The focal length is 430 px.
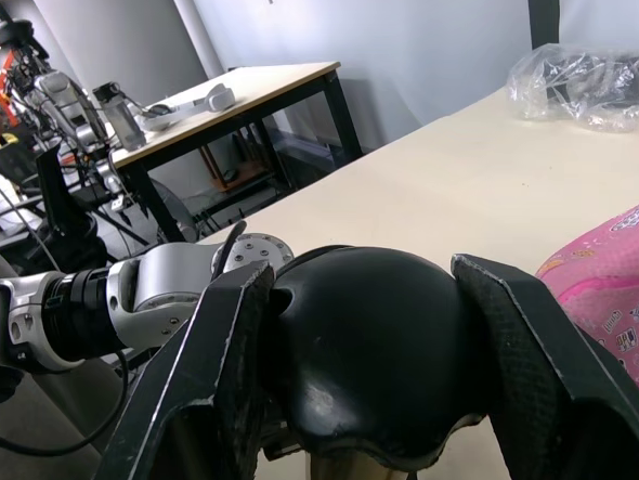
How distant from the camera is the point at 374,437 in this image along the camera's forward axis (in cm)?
6.4

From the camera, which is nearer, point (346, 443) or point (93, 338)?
point (346, 443)

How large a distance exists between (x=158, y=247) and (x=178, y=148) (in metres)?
1.052

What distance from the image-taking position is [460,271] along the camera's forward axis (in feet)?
0.307

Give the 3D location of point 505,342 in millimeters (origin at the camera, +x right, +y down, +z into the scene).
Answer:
(31, 17, 72)

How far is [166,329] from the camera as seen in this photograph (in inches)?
10.67

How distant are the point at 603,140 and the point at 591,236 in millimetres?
436

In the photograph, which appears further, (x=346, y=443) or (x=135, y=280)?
(x=135, y=280)

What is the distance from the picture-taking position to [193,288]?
26.2cm

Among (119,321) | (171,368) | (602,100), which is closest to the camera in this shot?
(171,368)

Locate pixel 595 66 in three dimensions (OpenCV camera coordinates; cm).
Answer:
(36.7, -23.1, 56.1)

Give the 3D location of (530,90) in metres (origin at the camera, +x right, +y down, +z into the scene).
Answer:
(0.312, -0.222, 0.627)

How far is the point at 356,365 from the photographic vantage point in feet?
0.228

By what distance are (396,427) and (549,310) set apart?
30mm

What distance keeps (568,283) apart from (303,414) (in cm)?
16.9

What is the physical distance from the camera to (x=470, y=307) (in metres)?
0.083

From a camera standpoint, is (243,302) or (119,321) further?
(119,321)

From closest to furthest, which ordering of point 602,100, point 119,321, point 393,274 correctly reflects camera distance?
1. point 393,274
2. point 119,321
3. point 602,100

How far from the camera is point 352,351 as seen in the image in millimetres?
71

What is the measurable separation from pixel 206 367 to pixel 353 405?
0.023 m

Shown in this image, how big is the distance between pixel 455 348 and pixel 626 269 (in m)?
0.136

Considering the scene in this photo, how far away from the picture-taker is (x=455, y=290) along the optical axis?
0.281 feet

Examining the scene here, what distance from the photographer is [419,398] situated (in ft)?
0.219
